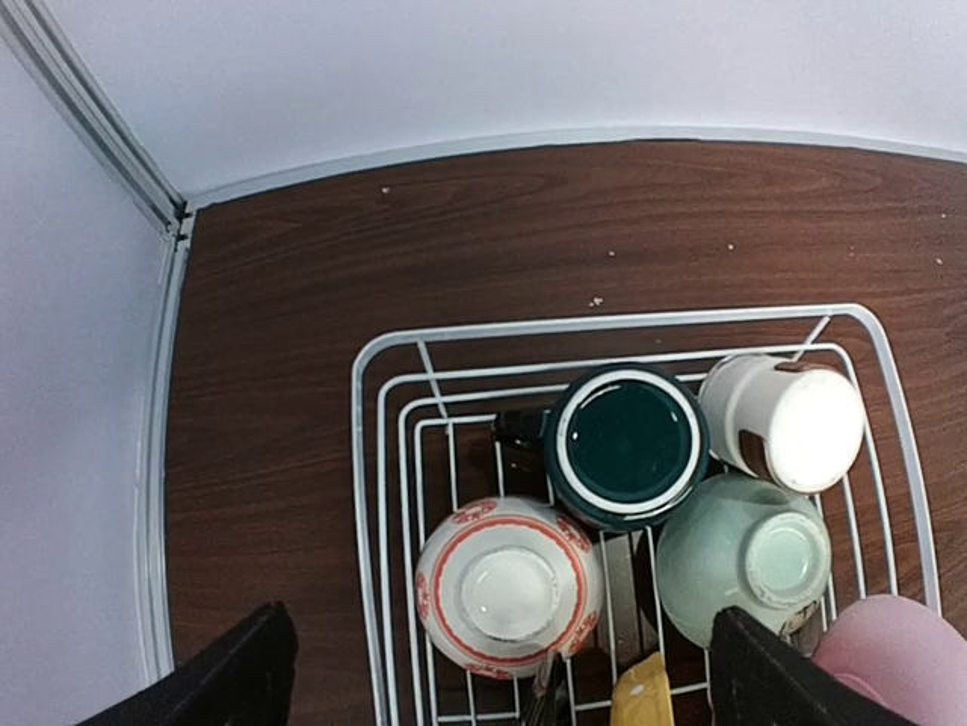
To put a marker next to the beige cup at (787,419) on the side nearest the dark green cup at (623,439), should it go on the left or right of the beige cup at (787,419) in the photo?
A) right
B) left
B) left
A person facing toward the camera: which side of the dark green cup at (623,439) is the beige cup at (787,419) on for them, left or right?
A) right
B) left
B) left
